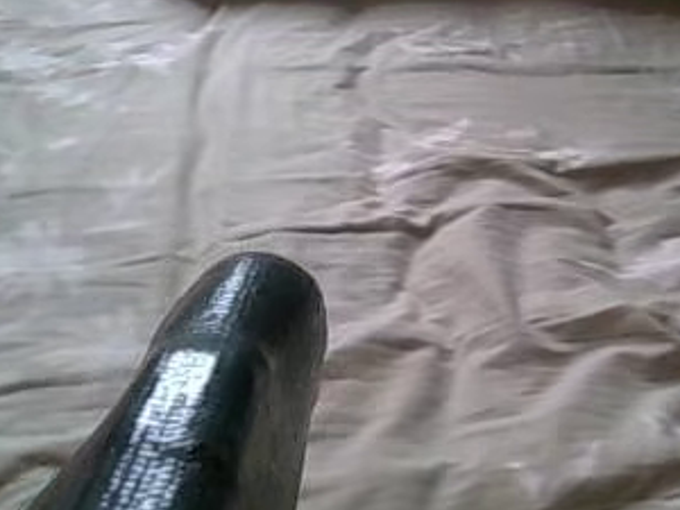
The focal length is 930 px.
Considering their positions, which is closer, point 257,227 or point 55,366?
point 55,366

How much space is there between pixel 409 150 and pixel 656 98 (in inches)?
9.54

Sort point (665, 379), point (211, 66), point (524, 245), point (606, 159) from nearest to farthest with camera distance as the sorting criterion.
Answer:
point (665, 379) → point (524, 245) → point (606, 159) → point (211, 66)

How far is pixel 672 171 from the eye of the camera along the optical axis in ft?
2.239

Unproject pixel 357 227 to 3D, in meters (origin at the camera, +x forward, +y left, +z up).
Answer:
(0.624, -0.012, 0.018)

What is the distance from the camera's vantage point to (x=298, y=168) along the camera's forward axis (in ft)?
2.285

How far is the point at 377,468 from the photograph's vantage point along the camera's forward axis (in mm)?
436

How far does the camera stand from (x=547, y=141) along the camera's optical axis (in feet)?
2.384

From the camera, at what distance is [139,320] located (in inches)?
21.51

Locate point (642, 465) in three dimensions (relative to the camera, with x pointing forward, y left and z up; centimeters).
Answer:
(42.8, -14.7, -10.3)

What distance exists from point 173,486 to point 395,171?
24.97 inches

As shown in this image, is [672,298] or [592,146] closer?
[672,298]

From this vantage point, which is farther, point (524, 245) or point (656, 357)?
point (524, 245)

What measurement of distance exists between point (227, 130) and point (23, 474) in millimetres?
373

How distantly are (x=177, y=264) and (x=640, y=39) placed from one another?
545 millimetres

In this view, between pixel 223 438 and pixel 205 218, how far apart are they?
1.902ft

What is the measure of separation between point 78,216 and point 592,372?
36.5 cm

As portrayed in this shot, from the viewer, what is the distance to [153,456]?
0.214ft

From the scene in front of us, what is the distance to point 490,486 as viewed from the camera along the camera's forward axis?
42.3 cm

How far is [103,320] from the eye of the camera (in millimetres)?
547

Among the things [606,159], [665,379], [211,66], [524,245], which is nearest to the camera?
[665,379]

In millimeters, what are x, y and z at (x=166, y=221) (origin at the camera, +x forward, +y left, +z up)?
(639, 116, 22)

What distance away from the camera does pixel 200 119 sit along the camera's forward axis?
0.772 meters
